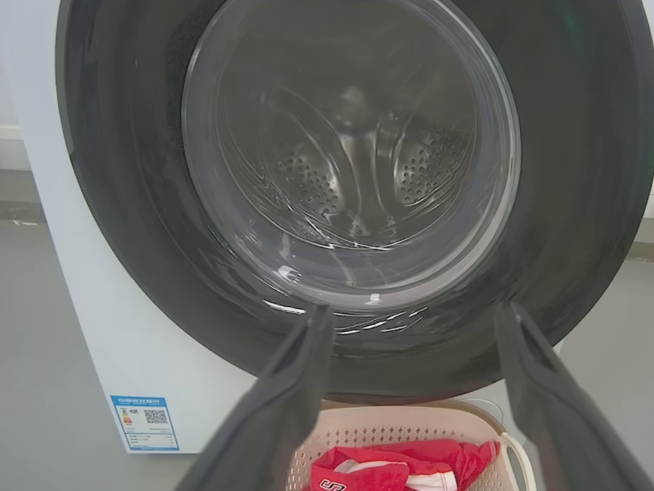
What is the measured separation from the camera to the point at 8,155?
160.0 cm

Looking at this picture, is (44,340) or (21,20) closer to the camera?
(21,20)

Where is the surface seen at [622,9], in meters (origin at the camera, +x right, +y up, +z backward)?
(0.192, 0.158, -0.249)

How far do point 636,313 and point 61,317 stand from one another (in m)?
1.463

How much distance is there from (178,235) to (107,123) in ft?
0.388

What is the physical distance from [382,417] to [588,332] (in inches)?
27.67

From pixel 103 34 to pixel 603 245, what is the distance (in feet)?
1.489

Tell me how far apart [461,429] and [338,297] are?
0.277 m

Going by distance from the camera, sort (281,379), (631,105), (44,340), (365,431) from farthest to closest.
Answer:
(44,340), (365,431), (631,105), (281,379)

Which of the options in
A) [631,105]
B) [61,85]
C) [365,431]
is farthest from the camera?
[365,431]

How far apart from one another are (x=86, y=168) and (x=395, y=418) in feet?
1.546

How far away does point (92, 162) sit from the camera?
436 mm

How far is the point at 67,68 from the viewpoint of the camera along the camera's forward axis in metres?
0.404

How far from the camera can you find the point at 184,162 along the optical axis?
466mm

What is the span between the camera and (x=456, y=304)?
1.421ft

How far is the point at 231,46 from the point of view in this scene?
416 millimetres

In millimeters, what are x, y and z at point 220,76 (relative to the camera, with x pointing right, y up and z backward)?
(-98, 158, -434)

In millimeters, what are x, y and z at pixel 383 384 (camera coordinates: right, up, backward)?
(62, -157, -455)

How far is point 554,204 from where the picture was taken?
33.5 cm

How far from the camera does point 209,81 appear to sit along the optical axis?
43.6 centimetres

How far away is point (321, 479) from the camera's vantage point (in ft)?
1.509

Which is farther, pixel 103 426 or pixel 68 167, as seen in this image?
pixel 103 426

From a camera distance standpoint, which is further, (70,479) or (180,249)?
(70,479)
